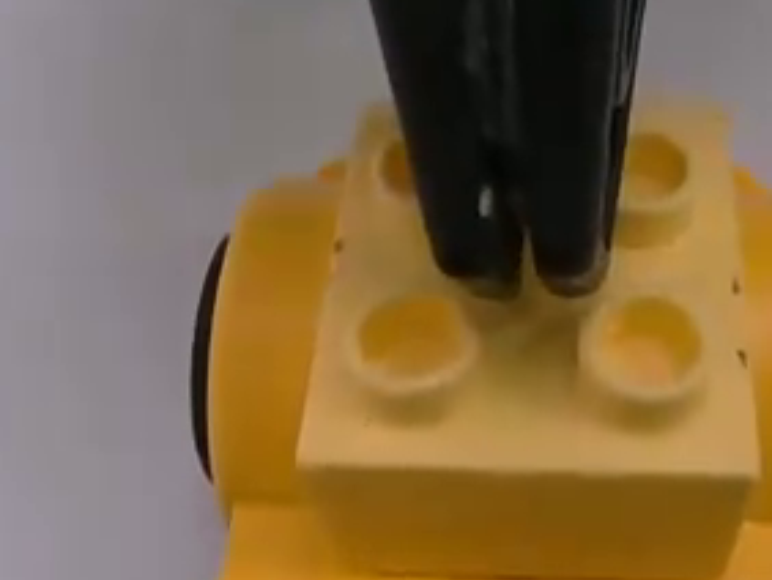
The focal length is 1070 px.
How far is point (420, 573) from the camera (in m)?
0.085
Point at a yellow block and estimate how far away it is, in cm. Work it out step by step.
Position in the image: (532, 439)
Opposite edges: (316, 343), (743, 343)
Size in pixels = 743 - 316 = 427 px
Actual size ~ 3.1 cm
Distance from the camera = focal length * actual size / size in pixels = 1070 * 3.1 / 427 = 7.8 cm
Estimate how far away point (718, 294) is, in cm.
7.9
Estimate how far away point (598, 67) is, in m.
0.064
